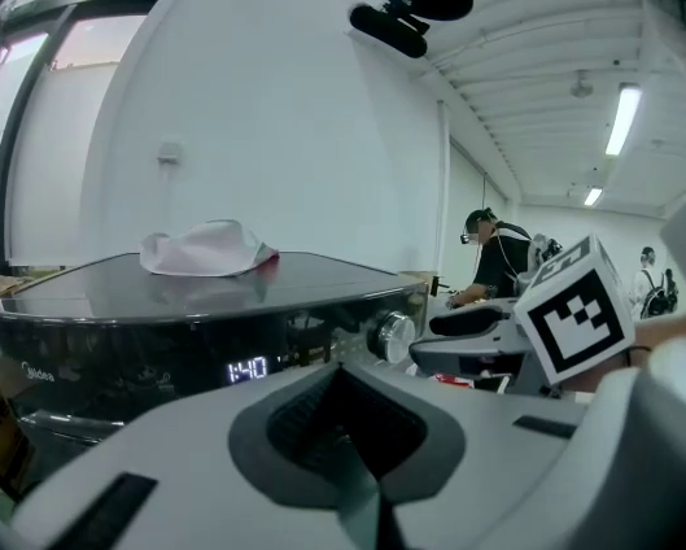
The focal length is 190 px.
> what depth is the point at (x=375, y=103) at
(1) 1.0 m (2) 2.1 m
(1)
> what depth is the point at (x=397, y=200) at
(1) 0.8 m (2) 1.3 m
(2)
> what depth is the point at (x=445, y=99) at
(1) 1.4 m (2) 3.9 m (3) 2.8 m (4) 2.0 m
(1)
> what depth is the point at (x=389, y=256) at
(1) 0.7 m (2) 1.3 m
(2)
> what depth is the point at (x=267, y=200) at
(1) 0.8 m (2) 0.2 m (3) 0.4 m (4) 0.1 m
(1)
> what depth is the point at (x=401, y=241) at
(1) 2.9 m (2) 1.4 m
(2)
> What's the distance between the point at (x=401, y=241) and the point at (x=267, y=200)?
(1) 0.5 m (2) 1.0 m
(2)
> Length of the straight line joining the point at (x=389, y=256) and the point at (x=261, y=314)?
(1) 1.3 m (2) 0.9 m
(1)
